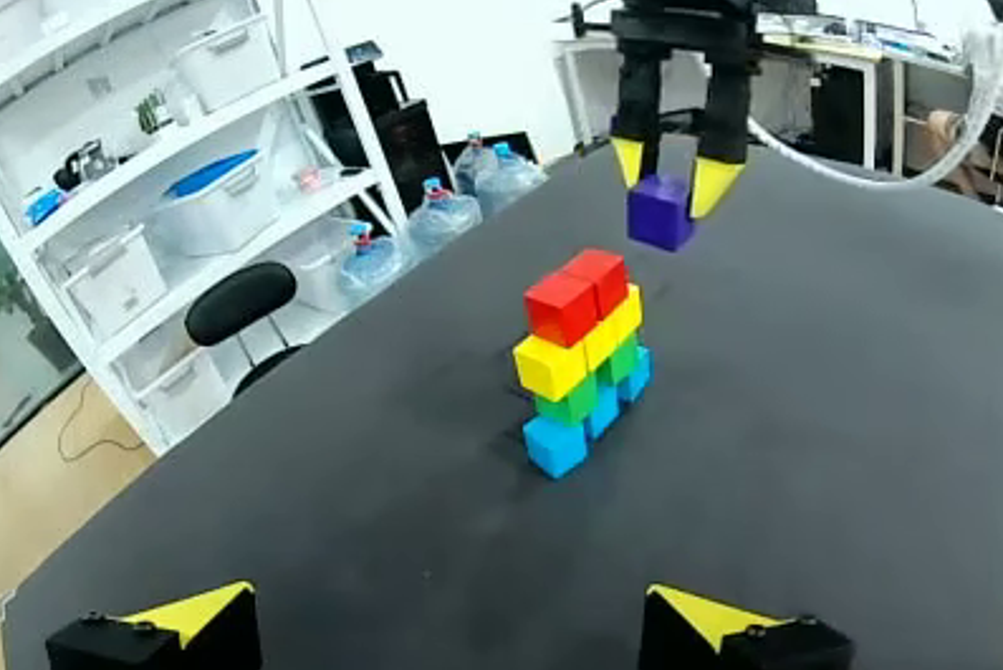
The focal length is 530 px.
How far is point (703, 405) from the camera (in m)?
0.356
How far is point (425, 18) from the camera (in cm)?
205.4
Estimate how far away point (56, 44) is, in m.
0.932
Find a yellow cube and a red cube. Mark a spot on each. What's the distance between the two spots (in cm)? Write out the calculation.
Yellow cube: at (549, 367), depth ≈ 30.4 cm
Red cube: at (559, 304), depth ≈ 29.1 cm
Difference in the image plane ≈ 3.5 cm
Depth difference = 30.4 − 29.1 = 1.3 cm
Total distance = √(difference in the image plane² + depth difference²) = √(3.5² + 1.3²) = 3.7 cm
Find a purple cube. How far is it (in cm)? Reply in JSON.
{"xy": [660, 203], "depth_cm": 24.8}
